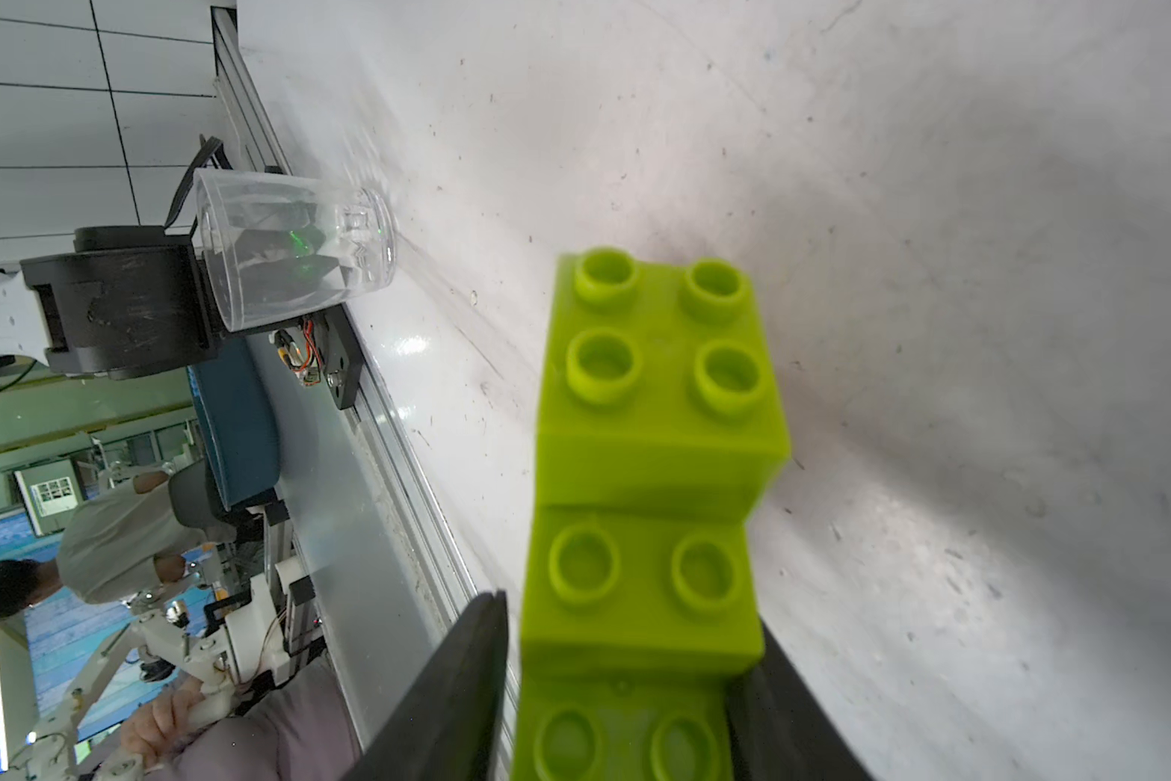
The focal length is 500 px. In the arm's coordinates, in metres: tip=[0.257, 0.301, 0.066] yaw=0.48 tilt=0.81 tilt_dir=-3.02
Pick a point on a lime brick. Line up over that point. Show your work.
Lime brick: pixel (640, 602)
Where the gripper would land: (752, 506)
Error right in the picture ≈ 0.020 m (measured in the arm's xy plane; from this camera angle, the point appears left of the landing spot)
Error up in the picture ≈ 0.022 m (measured in the arm's xy plane; from this camera angle, the point appears below the landing spot)
Picture right, in the arm's axes = (cos(yaw), sin(yaw)) = (cos(0.48), sin(0.48)) = (0.887, 0.462)
Picture up, in the arm's axes = (-sin(yaw), cos(yaw)) = (-0.462, 0.887)
Move = error right × picture right + error up × picture up = 0.020 × (0.887, 0.462) + 0.022 × (-0.462, 0.887) = (0.008, 0.029) m
New position = tip + move = (0.257, 0.301) + (0.008, 0.029) = (0.265, 0.330) m
Length of the move = √(0.008² + 0.029²) = 0.030 m
Lined up before moving (within 0.02 m)? 0.030 ≥ 0.02, so no
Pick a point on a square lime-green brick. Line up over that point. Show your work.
Square lime-green brick: pixel (616, 729)
Where the gripper would land: (752, 506)
Error right in the picture ≈ 0.019 m (measured in the arm's xy plane; from this camera angle, the point appears left of the landing spot)
Error up in the picture ≈ 0.005 m (measured in the arm's xy plane; from this camera angle, the point appears below the landing spot)
Picture right, in the arm's axes = (cos(yaw), sin(yaw)) = (cos(0.48), sin(0.48)) = (0.887, 0.462)
Picture up, in the arm's axes = (-sin(yaw), cos(yaw)) = (-0.462, 0.887)
Move = error right × picture right + error up × picture up = 0.019 × (0.887, 0.462) + 0.005 × (-0.462, 0.887) = (0.015, 0.013) m
New position = tip + move = (0.257, 0.301) + (0.015, 0.013) = (0.272, 0.314) m
Length of the move = √(0.015² + 0.013²) = 0.01985 m
Lined up before moving (within 0.02 m)? 0.01985 < 0.02, so yes
